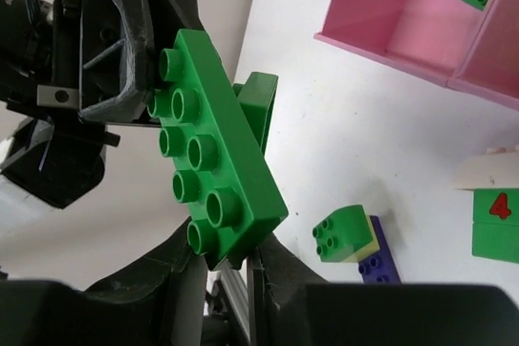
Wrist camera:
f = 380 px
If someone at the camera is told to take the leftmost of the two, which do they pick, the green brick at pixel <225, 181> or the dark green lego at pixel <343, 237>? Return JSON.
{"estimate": "the green brick"}

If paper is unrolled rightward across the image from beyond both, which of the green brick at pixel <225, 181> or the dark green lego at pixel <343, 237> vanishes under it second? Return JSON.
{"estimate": "the dark green lego"}

